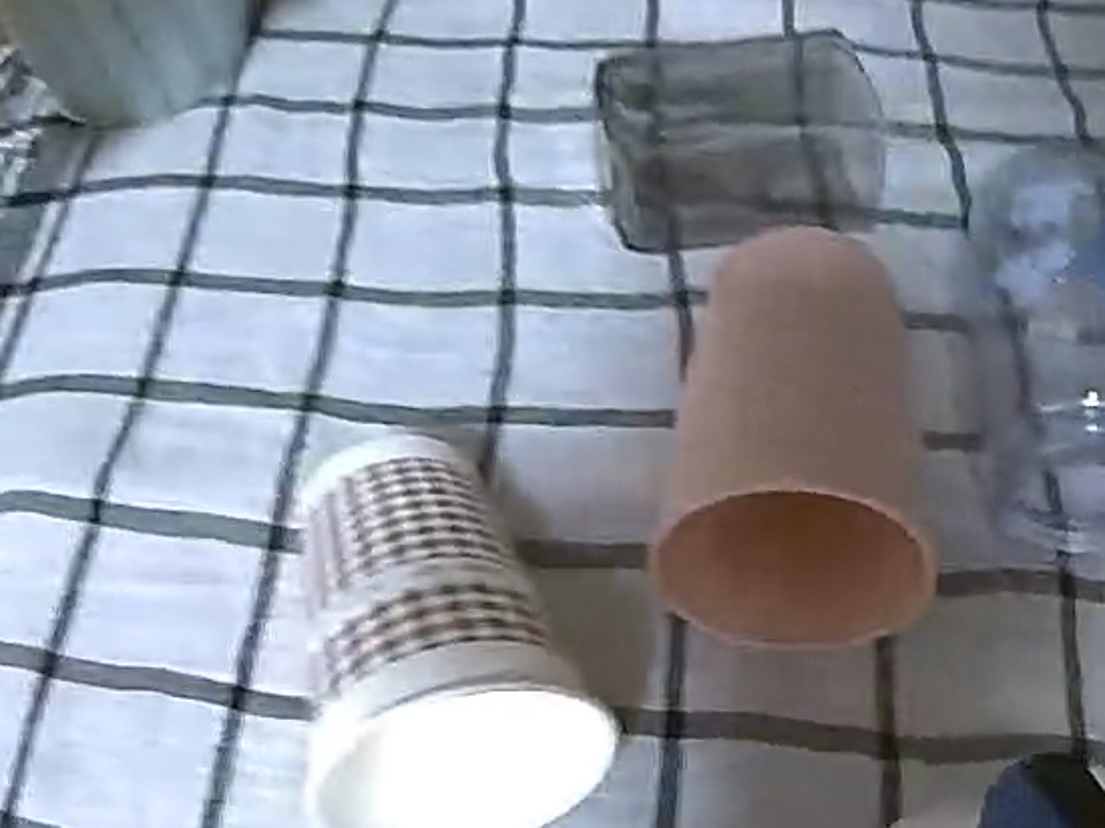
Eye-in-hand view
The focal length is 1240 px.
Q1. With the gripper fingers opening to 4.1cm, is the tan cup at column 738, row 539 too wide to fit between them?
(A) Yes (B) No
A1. (A)

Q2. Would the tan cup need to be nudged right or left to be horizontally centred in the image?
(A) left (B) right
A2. (A)

